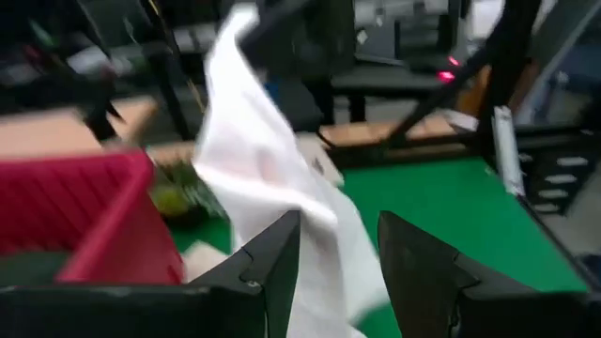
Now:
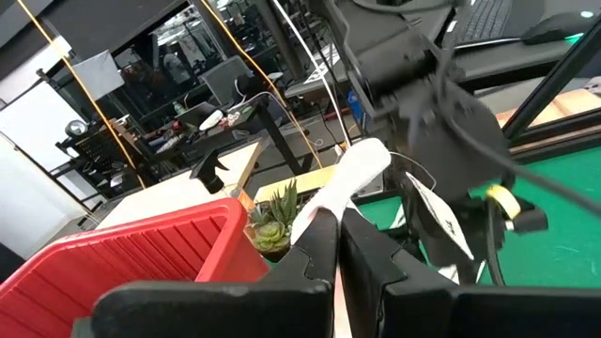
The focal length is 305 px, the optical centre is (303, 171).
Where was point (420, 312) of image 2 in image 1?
on the gripper
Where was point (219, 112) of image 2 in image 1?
[100, 51]
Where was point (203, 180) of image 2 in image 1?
[90, 124]
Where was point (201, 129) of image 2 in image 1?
[71, 65]
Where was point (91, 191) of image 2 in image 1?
out of view
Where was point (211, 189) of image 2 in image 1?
[101, 138]
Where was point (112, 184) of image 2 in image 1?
out of view
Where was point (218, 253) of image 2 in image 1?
[121, 205]
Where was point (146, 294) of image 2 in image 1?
on the gripper
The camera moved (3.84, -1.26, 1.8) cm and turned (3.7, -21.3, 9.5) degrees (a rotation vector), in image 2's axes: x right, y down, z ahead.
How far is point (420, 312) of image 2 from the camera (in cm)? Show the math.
Match in image 1: it moves with the camera, so can't triangulate
Estimated depth ≈ 4.5 cm
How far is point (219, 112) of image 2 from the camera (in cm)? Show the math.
Match in image 1: (100, 51)
Lens distortion: small
Corrected for the turn = (100, 51) rotated by (-3.7, 21.3, -9.5) degrees = (226, 110)
Disparity in x = 226 - 219 = 7 px, too small to triangulate
Estimated depth ≈ 202.4 cm
